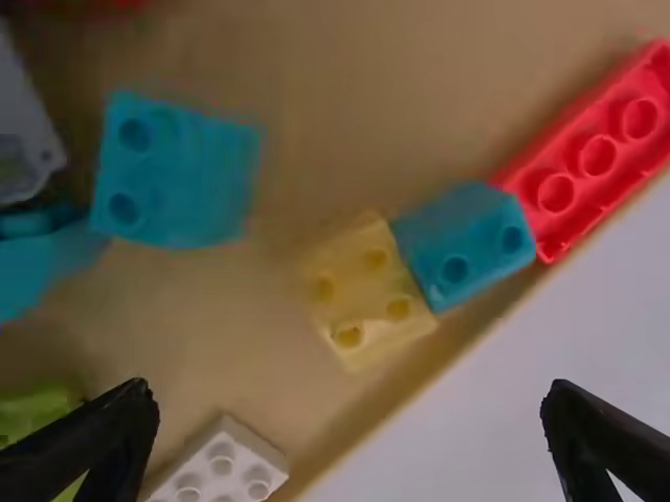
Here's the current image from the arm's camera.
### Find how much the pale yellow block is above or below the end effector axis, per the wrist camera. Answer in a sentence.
Nudge it 0.6 cm up.

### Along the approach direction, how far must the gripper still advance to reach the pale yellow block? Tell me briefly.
3.0 cm.

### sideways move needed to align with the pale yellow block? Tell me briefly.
Best guess: 0.7 cm right.

